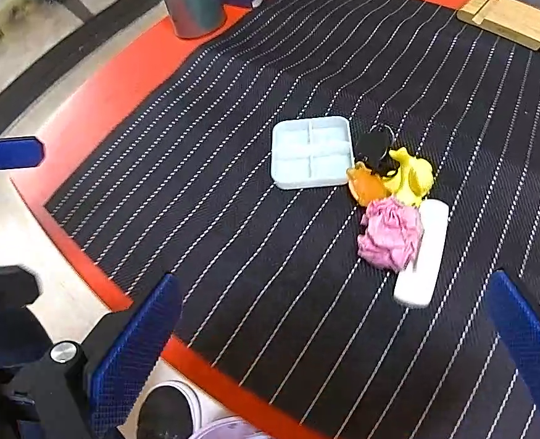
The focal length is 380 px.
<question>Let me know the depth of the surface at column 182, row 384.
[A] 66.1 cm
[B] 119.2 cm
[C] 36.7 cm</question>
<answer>[A] 66.1 cm</answer>
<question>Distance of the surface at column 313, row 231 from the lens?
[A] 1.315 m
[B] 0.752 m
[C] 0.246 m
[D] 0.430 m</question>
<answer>[C] 0.246 m</answer>
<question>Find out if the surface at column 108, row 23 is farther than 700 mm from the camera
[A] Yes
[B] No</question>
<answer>[A] Yes</answer>
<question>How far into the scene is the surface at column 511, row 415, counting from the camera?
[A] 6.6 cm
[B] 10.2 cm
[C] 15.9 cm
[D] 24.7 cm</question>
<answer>[C] 15.9 cm</answer>
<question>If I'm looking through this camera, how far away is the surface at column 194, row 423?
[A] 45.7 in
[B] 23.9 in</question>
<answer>[B] 23.9 in</answer>
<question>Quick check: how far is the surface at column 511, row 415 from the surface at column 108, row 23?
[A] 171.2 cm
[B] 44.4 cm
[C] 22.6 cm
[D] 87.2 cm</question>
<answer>[A] 171.2 cm</answer>
